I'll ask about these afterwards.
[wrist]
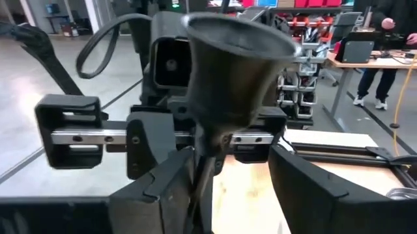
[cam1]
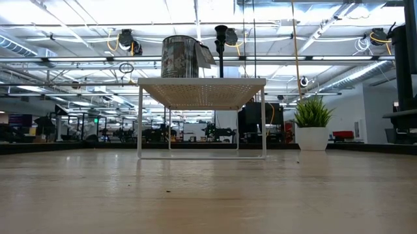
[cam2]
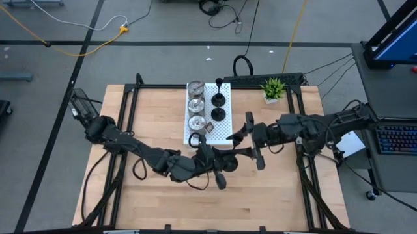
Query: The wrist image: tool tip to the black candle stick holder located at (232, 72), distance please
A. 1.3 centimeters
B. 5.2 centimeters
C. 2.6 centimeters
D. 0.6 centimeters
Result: B.
